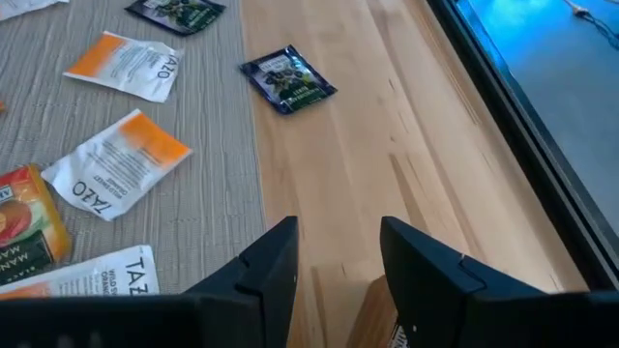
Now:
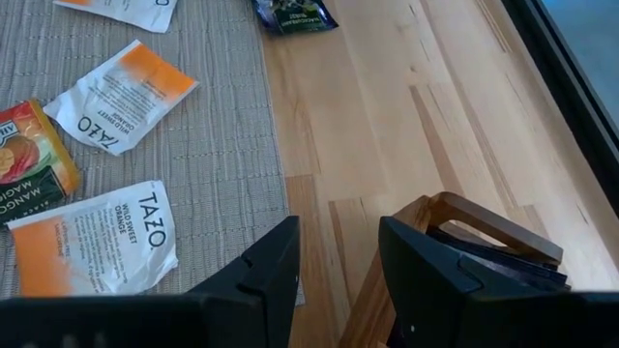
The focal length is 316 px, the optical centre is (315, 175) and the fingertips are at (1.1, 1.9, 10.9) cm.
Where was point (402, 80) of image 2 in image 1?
[383, 149]
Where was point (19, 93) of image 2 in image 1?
[20, 157]
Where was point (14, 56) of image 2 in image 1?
[20, 122]
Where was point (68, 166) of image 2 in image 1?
[58, 231]
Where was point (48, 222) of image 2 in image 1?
[33, 289]
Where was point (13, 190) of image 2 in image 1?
[1, 255]
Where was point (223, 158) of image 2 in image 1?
[211, 223]
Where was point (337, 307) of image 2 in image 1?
out of view
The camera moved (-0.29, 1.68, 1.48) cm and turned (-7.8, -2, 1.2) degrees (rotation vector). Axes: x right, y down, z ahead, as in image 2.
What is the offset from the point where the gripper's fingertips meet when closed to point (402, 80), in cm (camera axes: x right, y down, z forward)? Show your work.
In image 1: (383, 149)
Lens distortion: small
With the camera's turn undone = (383, 149) rotated by (7.8, 2, -1.2) degrees = (395, 103)
Parallax in y = 103 − 80 = 23 px
Pixels from centre = 103 − 175 = -72 px
Depth = (focal length × move down − pixels from centre × move ahead) ÷ parallax = (316 × 1.68 − (-72) × 1.48) ÷ 23 = (530.88 − (-106.56)) ÷ 23 = 637.44 ÷ 23 = 27.7 cm
Right of the camera = (x − centre x) × depth ÷ focal length = (402 − 315) × 27.7 ÷ 316 = 7.6 cm
Down from the camera = (y − centre y) × depth ÷ focal length = (80 − 175) × 27.7 ÷ 316 = -8.3 cm
From the fingertips = (right, down, depth) − fingertips = (7.6, -8.3, 27.7) − (1.1, 1.9, 10.9) = (6.5, -10.2, 16.8) cm
If I closed now, would that point be between the fingertips? no
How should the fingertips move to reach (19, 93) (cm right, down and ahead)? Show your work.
In image 1: (20, 157)
Lens distortion: small
With the camera's turn undone = (20, 157) rotated by (7.8, 2, -1.2) degrees = (35, 121)
Parallax in y = 121 − 93 = 28 px
Pixels from centre = 121 − 175 = -54 px
Depth = (focal length × move down − pixels from centre × move ahead) ÷ parallax = (316 × 1.68 − (-54) × 1.48) ÷ 28 = (530.88 − (-79.92)) ÷ 28 = 610.8 ÷ 28 = 21.8 cm
Right of the camera ≈ -20.7 cm
Down from the camera ≈ -5.7 cm
From the fingertips = (right, down, depth) − fingertips = (-20.7, -5.7, 21.8) − (1.1, 1.9, 10.9) = (-21.8, -7.6, 10.9) cm
If I closed now, would that point be between the fingertips? no
